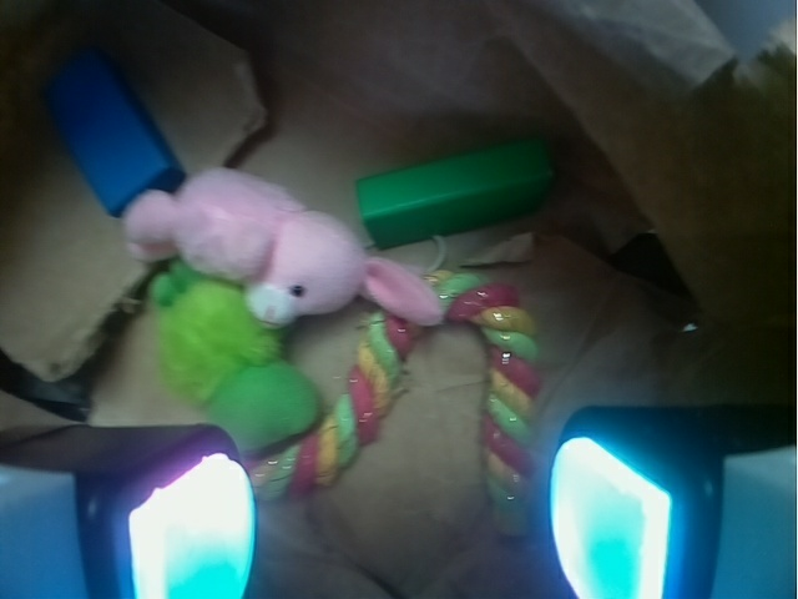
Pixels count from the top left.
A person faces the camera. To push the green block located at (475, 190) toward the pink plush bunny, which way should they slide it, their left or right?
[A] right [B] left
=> [A] right
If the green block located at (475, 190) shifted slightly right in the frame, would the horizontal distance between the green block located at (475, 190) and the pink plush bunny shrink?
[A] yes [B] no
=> [B] no
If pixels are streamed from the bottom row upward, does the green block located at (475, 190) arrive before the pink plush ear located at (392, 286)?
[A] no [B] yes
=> [A] no
